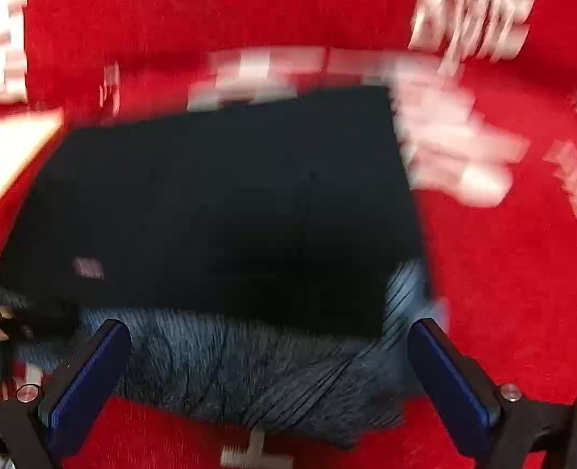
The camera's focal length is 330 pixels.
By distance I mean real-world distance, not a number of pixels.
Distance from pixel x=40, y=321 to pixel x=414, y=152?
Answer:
distance from pixel x=414, y=152 to pixel x=40, y=321 is roughly 28.5 cm
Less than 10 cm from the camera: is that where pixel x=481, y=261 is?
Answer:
no
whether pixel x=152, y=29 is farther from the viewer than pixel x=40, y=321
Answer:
yes
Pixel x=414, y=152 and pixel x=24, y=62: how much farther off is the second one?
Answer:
The depth of pixel x=24, y=62 exceeds that of pixel x=414, y=152 by 12.9 cm.
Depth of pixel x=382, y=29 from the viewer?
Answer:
Relative to the camera, pixel x=382, y=29 sits at a depth of 35.9 cm.
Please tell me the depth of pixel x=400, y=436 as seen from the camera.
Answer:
Along the camera's viewing axis, pixel x=400, y=436 is 14.5 cm out.
